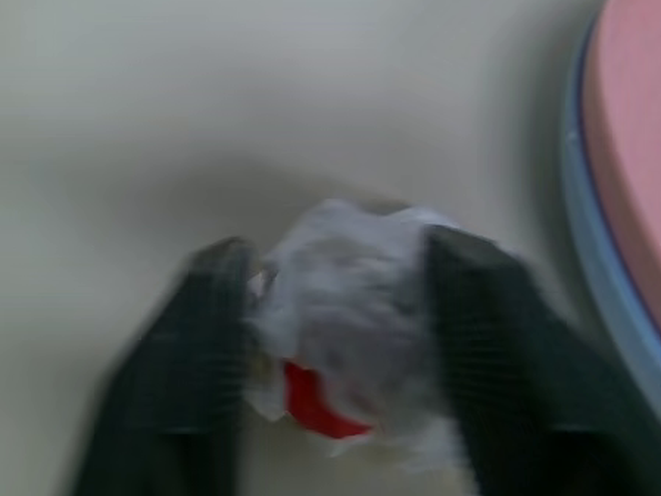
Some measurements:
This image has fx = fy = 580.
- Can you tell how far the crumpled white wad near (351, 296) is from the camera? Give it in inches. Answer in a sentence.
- The distance from the camera to the crumpled white wad near (351, 296) is 3.6 in.
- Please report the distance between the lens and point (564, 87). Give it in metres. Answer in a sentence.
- The camera is separated from point (564, 87) by 0.163 m.
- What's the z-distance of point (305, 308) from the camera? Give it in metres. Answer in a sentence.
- Point (305, 308) sits 0.090 m from the camera.
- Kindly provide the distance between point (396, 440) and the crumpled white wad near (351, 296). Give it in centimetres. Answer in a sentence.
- Point (396, 440) and the crumpled white wad near (351, 296) are 2.3 cm apart.
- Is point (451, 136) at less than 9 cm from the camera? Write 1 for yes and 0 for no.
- 0
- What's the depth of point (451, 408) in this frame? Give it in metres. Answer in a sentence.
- Point (451, 408) has a depth from the camera of 0.085 m.
